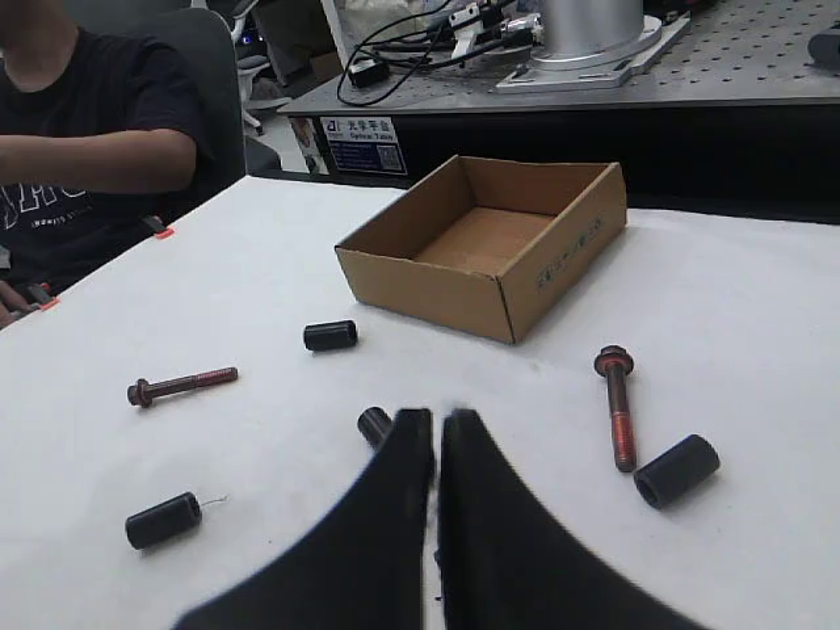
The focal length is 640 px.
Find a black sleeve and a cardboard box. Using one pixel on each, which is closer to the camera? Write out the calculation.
Black sleeve: pixel (164, 101), depth ≈ 81.1 cm
Cardboard box: pixel (482, 246), depth ≈ 48.9 cm
Compare the depths: 48.9 < 81.1
Closer to the camera: cardboard box
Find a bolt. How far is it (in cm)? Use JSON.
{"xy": [613, 364], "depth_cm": 33.9}
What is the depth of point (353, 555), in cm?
7.1
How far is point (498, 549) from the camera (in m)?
0.075
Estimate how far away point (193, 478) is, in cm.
36.9
